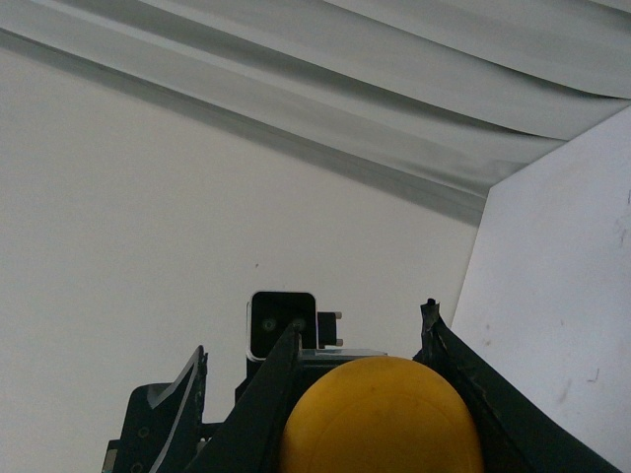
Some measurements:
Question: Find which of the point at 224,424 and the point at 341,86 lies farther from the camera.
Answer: I'd go with the point at 341,86.

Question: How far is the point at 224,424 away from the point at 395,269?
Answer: Just about 794 millimetres.

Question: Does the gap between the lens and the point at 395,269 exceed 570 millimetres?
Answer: yep

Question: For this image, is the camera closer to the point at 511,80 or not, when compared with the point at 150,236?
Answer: yep

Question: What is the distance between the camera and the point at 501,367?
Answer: It's about 593 millimetres away.

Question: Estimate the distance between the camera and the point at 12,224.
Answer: About 829 millimetres.

